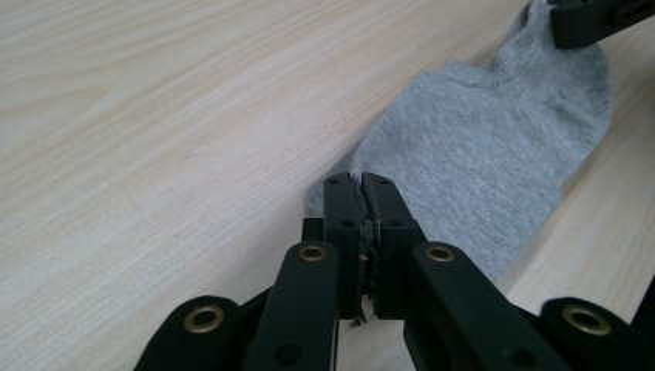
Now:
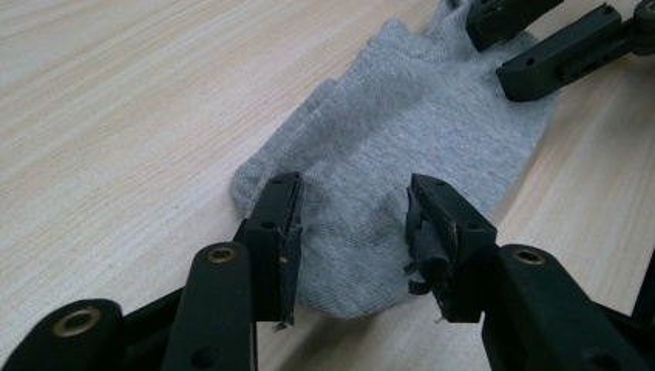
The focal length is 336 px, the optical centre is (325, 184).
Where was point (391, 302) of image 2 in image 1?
hidden
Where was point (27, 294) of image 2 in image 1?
[145, 265]
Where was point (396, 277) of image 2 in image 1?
hidden
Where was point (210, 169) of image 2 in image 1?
[281, 178]
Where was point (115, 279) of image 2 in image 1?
[208, 260]
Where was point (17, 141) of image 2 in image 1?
[133, 145]
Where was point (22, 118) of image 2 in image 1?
[135, 127]
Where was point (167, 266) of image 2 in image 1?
[248, 254]
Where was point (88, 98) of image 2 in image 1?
[184, 113]
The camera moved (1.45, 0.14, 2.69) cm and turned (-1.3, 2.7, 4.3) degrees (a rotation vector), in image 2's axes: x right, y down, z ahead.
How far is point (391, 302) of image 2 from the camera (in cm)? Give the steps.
Match in image 1: hidden, so can't triangulate
Depth by eye ~ 9.8 cm
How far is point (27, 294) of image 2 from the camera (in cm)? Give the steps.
Match in image 1: (145, 265)
Lens distortion: small
Corrected for the turn = (145, 265) rotated by (1.3, -2.7, -4.3) degrees = (132, 273)
Disparity in x = 132 - 27 = 105 px
Pixels from centre = 132 - 325 = -193 px
Depth = (focal length * move right - pixels from centre * move ahead) / disparity = (336 * 1.45 - (-193) * 2.69) / 105 = (487.2 - (-519.17)) / 105 = 1006.37 / 105 = 9.6 cm
